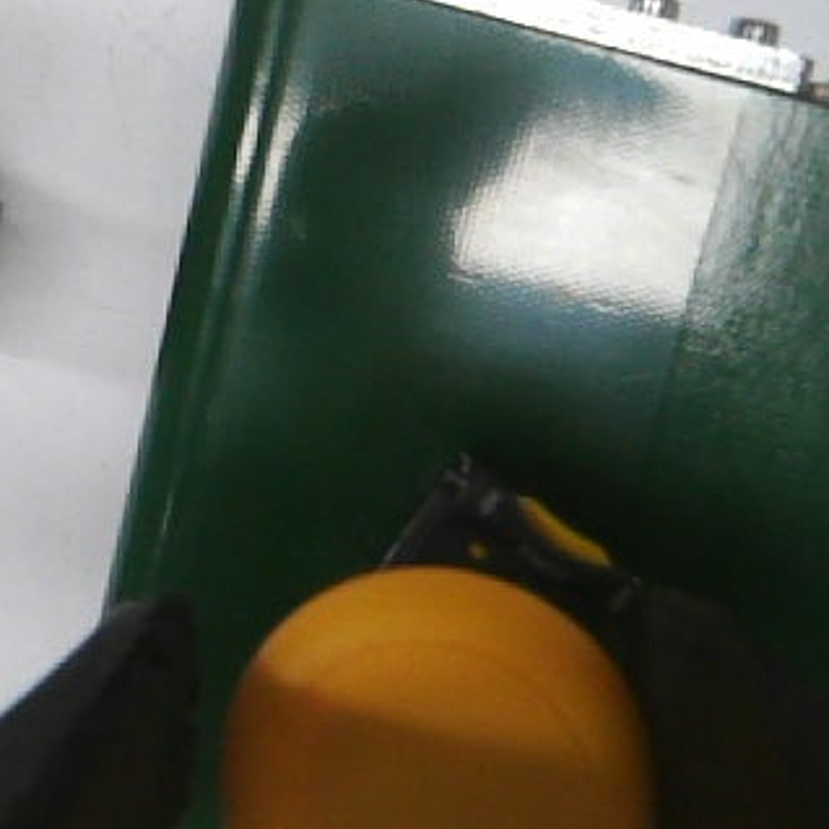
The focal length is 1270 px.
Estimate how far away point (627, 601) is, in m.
0.15
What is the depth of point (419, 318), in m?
0.18
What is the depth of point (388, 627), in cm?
11.9
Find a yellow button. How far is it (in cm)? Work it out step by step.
Pixel: (440, 765)
Endpoints: (224, 788), (648, 788)
Span in the image = 648 - 224 = 424 px
Real span ≈ 3.9 cm
Distance from the camera = focal length * real span / span in the image = 1270 * 3.9 / 424 = 11.7 cm
